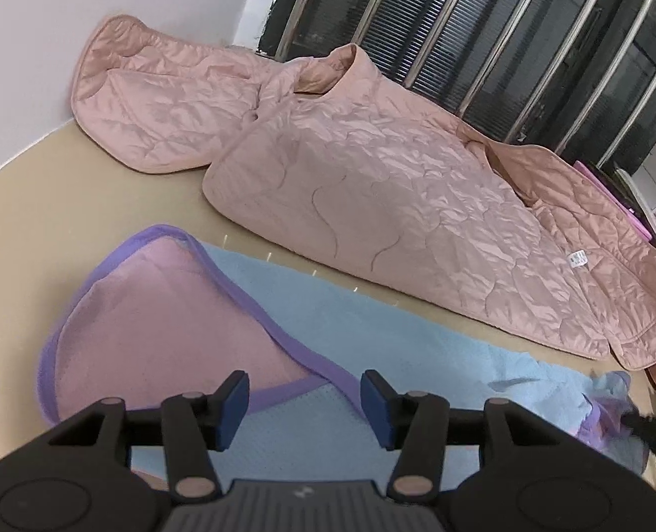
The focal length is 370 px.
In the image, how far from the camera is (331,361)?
0.22 metres

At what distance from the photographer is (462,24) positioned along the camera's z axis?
2.087ft

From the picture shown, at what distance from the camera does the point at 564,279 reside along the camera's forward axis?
45.8 centimetres

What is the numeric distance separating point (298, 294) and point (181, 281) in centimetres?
7.7

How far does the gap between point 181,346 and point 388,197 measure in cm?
27.5

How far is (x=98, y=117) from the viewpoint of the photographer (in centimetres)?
29.7

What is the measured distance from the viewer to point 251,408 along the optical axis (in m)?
0.18

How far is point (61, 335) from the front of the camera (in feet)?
0.50

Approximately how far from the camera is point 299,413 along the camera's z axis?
0.613 feet

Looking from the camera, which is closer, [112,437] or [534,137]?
[112,437]

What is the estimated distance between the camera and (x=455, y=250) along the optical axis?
0.37 m

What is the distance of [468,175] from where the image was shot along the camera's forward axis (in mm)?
578

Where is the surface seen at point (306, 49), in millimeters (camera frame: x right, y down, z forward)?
(-40, -468, 705)

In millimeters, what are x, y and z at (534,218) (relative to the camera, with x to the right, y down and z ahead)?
(355, -85, 568)

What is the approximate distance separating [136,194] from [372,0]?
2.025 feet

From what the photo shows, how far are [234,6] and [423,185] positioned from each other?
563 millimetres

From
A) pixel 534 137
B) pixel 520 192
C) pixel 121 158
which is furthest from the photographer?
pixel 534 137

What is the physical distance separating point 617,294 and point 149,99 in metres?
0.75

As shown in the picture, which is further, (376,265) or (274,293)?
(376,265)

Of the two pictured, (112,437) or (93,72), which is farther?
(93,72)

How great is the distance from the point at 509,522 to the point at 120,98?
436 mm

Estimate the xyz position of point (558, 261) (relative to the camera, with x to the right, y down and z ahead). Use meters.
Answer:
(0.353, -0.012, 0.492)

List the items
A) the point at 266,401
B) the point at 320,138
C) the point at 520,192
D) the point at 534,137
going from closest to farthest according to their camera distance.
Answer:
the point at 266,401 → the point at 320,138 → the point at 520,192 → the point at 534,137
